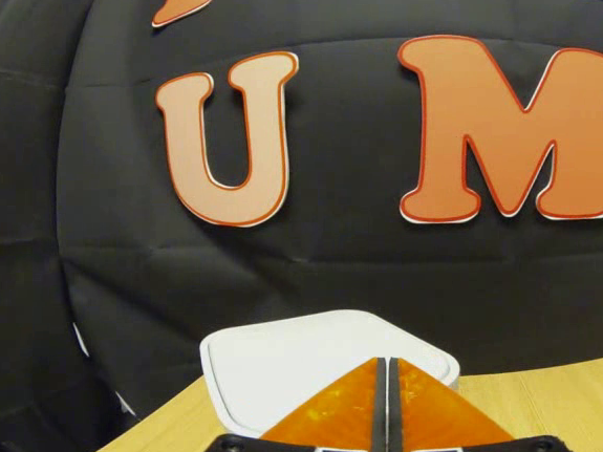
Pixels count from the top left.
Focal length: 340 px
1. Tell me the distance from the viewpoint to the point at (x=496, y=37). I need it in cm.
~38.2cm
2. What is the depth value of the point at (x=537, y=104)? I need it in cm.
~37.9cm
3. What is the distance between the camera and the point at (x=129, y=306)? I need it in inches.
~30.0in
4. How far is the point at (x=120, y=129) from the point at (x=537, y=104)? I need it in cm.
~84.0cm
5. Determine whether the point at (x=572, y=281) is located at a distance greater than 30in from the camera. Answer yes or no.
no
